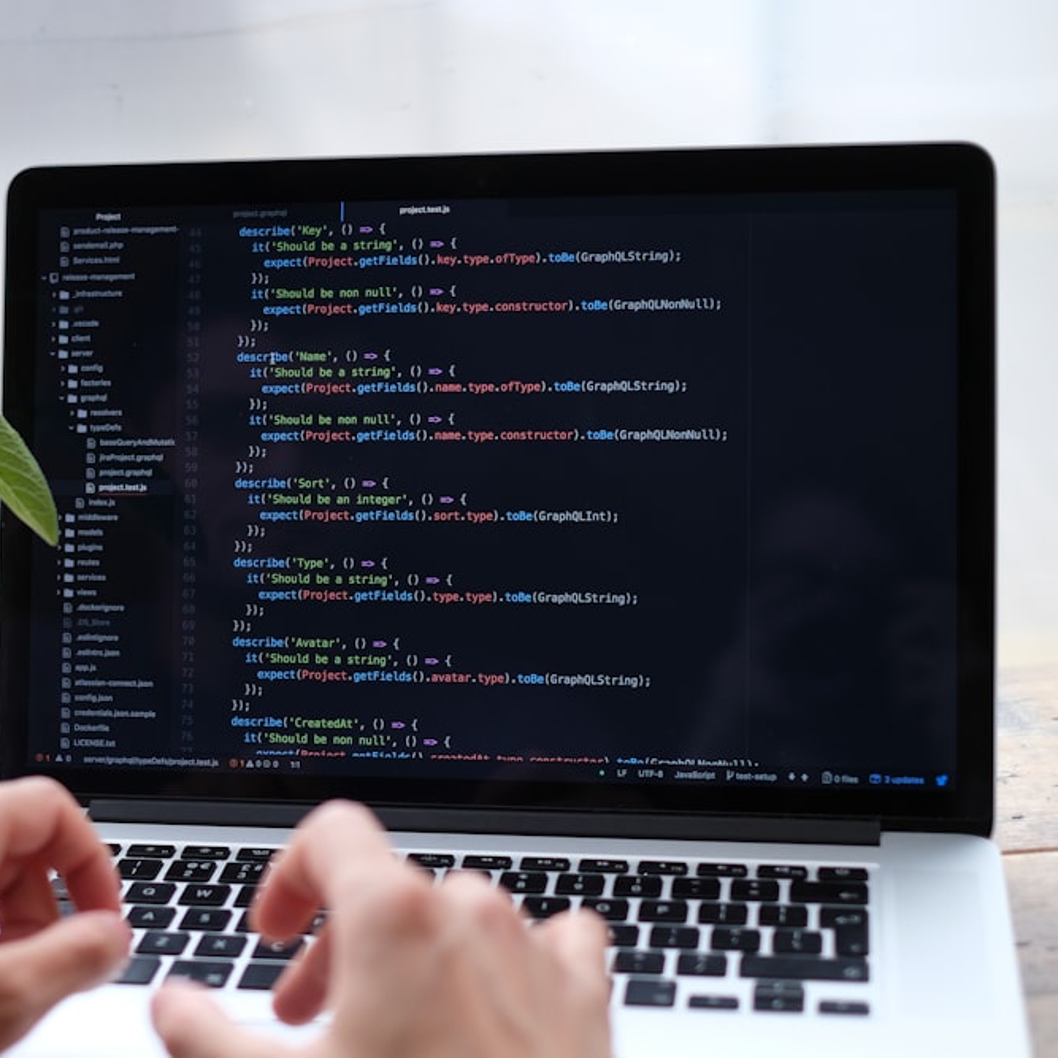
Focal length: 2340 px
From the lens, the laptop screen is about 85.1 centimetres away.
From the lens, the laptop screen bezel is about 85.0 centimetres away.
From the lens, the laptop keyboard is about 78.6 centimetres away.
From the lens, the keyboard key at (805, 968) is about 74.2 centimetres away.
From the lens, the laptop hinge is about 84.5 centimetres away.
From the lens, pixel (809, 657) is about 82.5 centimetres away.
